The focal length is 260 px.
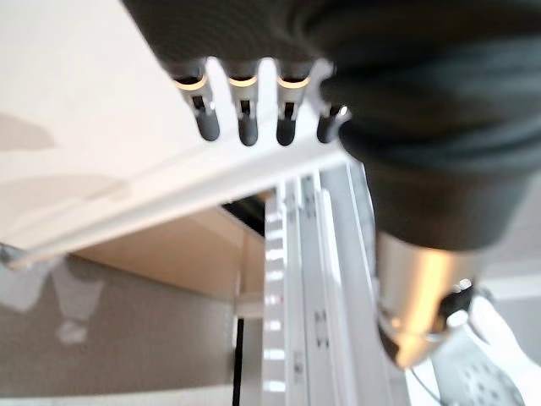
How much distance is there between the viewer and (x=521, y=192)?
0.198 ft

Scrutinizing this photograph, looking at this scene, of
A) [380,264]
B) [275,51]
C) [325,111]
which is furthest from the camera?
[325,111]

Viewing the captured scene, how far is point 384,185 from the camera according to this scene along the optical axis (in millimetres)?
67

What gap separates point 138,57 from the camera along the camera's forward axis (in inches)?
7.16

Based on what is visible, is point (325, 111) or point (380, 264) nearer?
point (380, 264)

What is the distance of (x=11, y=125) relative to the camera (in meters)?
0.23

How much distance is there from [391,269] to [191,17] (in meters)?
0.09

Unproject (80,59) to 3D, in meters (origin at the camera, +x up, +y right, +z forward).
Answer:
(0.110, -0.135, 0.183)

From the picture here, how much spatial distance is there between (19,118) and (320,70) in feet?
0.84

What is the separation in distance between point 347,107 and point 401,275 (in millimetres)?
59

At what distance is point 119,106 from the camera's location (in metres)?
0.22

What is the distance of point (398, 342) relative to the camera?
0.12 metres

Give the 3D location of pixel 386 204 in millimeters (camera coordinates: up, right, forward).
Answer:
(4, 30, 72)

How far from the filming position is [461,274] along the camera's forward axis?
3.26 inches

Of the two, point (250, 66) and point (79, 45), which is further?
point (79, 45)

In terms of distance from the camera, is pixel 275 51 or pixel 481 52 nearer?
pixel 481 52

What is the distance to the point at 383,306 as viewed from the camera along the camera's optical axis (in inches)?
4.44

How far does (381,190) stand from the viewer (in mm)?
69

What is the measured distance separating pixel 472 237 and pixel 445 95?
40 mm

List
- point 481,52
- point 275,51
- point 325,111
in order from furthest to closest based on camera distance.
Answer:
point 325,111 → point 275,51 → point 481,52

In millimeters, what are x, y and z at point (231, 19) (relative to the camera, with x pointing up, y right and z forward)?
(46, -10, 62)

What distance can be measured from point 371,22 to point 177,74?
0.267 feet

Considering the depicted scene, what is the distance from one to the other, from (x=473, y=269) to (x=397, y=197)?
40 mm
